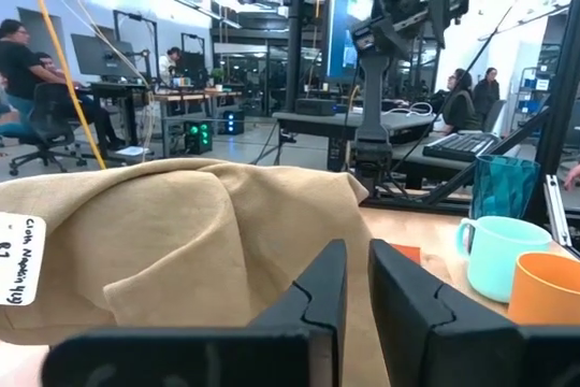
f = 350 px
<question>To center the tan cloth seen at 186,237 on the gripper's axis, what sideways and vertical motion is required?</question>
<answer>Go 9.5 cm left and 3.9 cm down.</answer>
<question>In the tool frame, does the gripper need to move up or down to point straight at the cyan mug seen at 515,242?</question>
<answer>It's down.</answer>
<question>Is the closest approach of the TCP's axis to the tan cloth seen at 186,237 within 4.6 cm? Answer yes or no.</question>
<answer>No.</answer>
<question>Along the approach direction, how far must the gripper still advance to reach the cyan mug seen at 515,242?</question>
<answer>26.3 cm forward.</answer>
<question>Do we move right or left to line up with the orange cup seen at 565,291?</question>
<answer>The answer is right.</answer>
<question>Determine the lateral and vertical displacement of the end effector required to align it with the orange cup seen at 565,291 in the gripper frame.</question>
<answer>Shift 18.3 cm right and 11.2 cm down.</answer>
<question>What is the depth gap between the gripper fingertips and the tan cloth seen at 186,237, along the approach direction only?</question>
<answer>The tan cloth seen at 186,237 is 9.1 cm ahead.</answer>
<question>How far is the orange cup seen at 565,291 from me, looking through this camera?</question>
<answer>Close to 27.9 cm.</answer>
